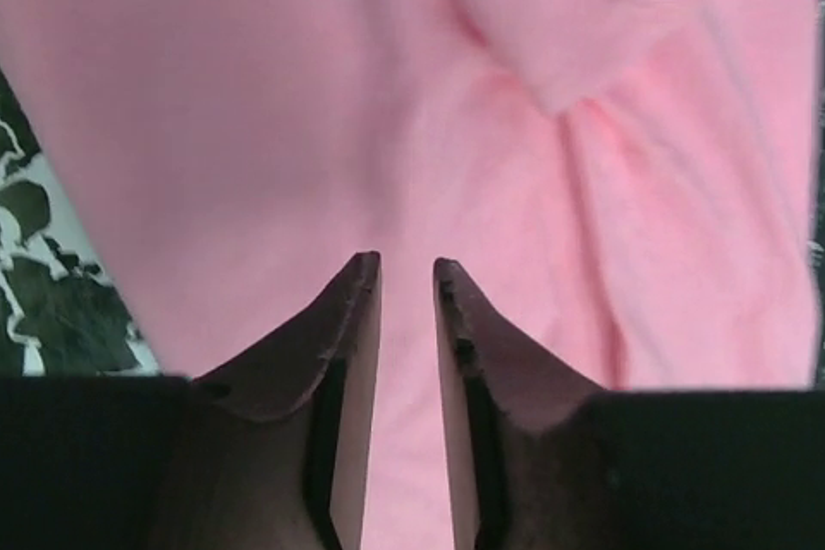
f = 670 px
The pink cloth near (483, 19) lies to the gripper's right.
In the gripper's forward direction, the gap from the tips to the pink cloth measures 2.3 inches.
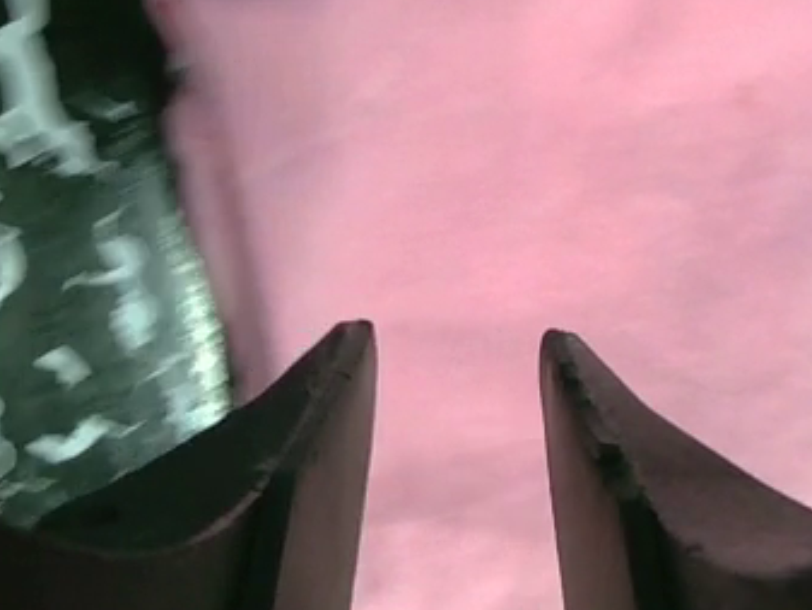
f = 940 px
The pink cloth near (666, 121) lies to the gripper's right.
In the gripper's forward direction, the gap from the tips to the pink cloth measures 3.9 inches.
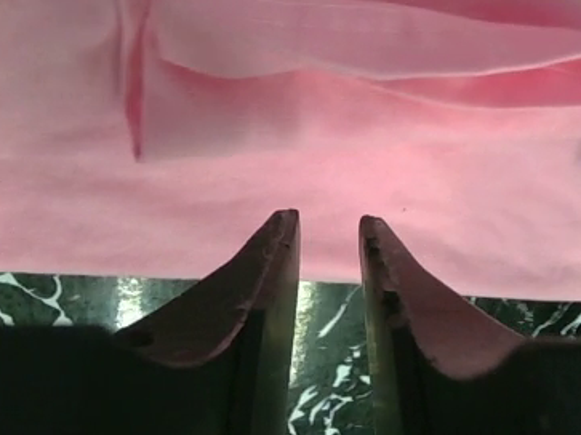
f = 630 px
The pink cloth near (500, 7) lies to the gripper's right.
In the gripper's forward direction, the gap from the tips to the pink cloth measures 3.7 inches.
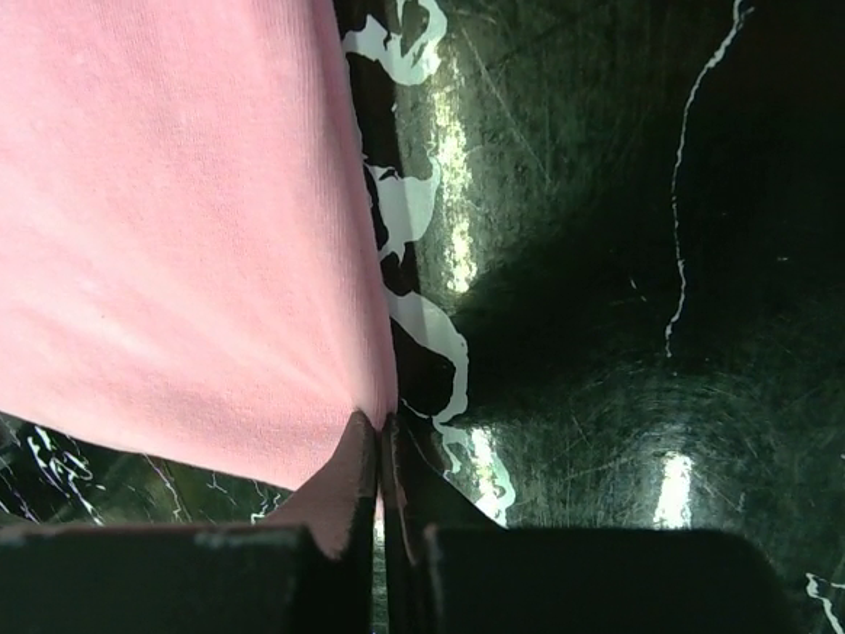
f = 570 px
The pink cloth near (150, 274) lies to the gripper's left.
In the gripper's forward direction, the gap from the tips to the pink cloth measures 1.4 inches.
